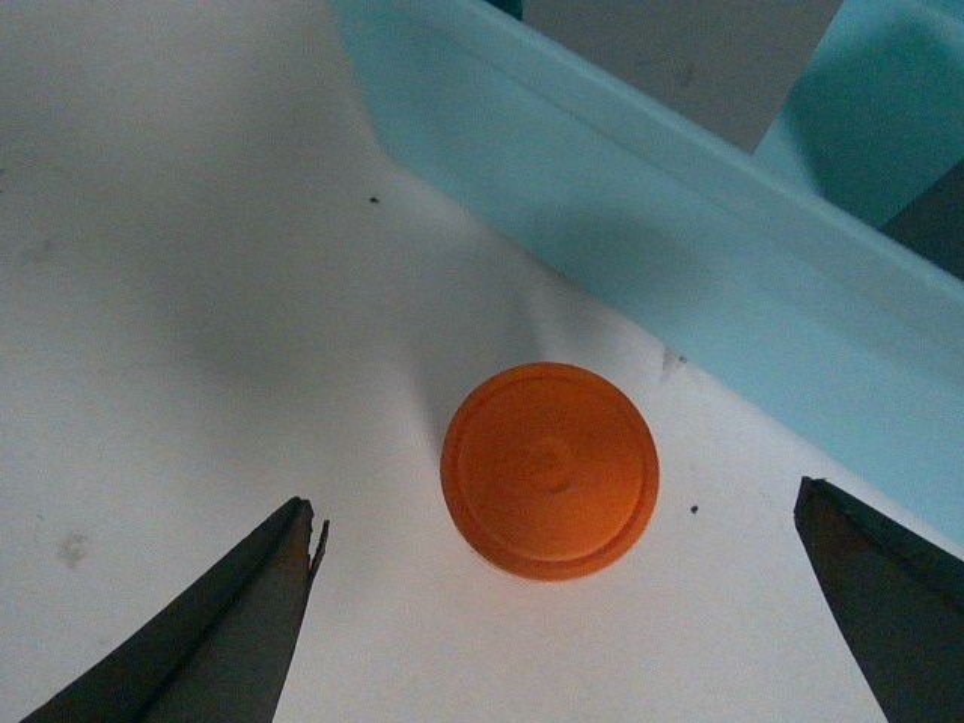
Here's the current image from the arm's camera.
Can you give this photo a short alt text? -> A round orange object sits on a white surface beside a light blue bin, between two dark gripper fingers.
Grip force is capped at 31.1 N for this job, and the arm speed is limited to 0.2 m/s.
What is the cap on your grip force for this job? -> My grip force is capped at 31.1 N.
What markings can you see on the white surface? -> Small dark specks and faint smudges
What's the lateral misalignment of the small orange cylinder at pixel 550,470 relative to the jaws? (Unit: meters) -> right: 0.006m
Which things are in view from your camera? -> I can see a round orange object, a light blue bin with grey items in it, a white surface and two dark gripper fingers.
How far does the arm still need to advance before the fingertips are even with the small orange cylinder at pixel 550,470? (Unit: meters) -> approximately 0.022m
